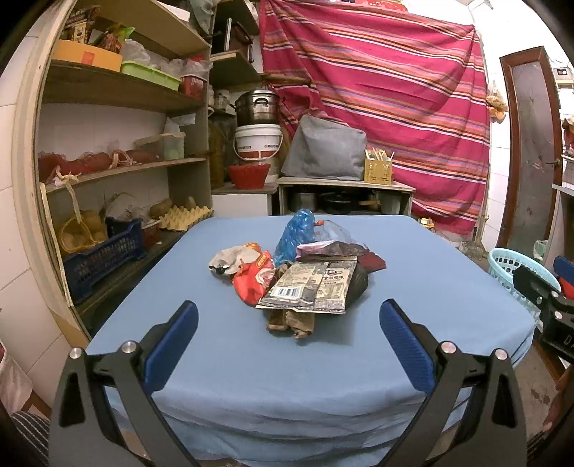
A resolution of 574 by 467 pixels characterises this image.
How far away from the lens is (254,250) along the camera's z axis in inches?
16.18

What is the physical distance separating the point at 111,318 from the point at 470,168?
2.157 metres

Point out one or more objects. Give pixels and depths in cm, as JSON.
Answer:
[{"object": "red snack bag", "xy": [253, 278], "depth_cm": 30.2}, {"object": "blue cloth", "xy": [251, 363], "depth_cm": 21.4}, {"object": "blue crate", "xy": [104, 253], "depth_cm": 45.7}, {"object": "low cabinet", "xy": [344, 196], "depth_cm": 126.5}, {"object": "grey printed wrapper", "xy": [311, 286], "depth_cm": 25.6}, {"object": "blue plastic bag", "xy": [296, 235], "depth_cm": 38.0}]

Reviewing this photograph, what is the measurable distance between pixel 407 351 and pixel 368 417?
16.3 centimetres

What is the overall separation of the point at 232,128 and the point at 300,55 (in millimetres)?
740

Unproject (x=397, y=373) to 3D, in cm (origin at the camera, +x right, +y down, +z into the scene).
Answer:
(12.0, 14.9, 18.5)

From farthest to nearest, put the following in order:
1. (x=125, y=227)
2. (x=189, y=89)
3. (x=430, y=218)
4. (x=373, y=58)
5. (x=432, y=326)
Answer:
(x=430, y=218) → (x=373, y=58) → (x=189, y=89) → (x=125, y=227) → (x=432, y=326)

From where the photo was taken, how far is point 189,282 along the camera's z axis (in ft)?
1.205

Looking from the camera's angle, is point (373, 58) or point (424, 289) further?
point (373, 58)

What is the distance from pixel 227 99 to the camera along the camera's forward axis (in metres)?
1.294

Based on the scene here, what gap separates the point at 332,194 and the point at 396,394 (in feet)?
3.946

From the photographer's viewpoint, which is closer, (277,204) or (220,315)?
(220,315)

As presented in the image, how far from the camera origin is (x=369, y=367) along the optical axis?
20.0 centimetres

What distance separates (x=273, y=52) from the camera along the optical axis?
121.1 cm

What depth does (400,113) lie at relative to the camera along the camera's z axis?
123.7cm

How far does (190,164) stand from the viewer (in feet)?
3.419

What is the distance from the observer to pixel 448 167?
1.314m

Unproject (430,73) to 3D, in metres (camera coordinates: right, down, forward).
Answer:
(1.044, -1.189, 1.011)
